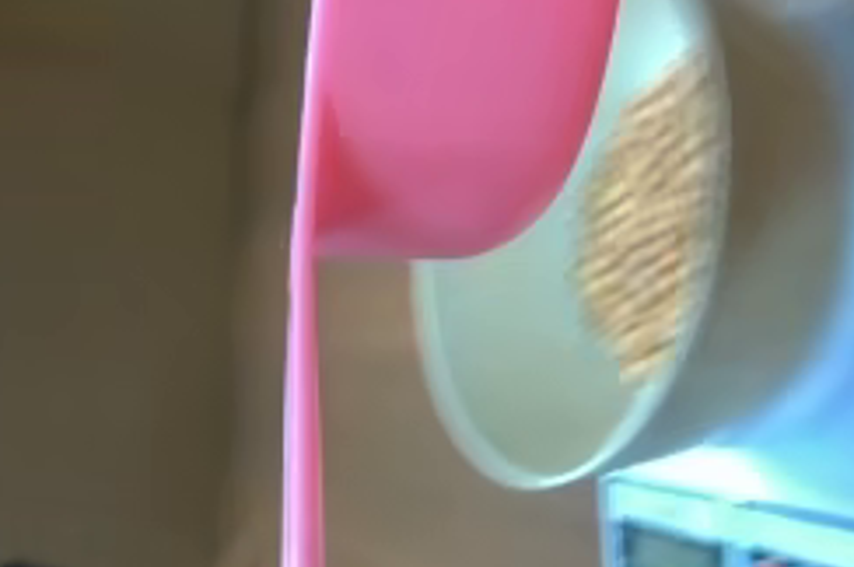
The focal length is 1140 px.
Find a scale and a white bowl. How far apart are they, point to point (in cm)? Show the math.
Scale: at (785, 533), depth ≈ 34.7 cm
White bowl: at (554, 421), depth ≈ 38.0 cm
Offset across the image ≈ 7.2 cm
Depth offset = 38.0 − 34.7 = 3.3 cm
Total distance = √(offset across the image² + depth offset²) = √(7.2² + 3.3²) = 7.9 cm
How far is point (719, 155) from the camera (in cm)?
26.4
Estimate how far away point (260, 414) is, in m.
0.99
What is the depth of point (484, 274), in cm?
41.9
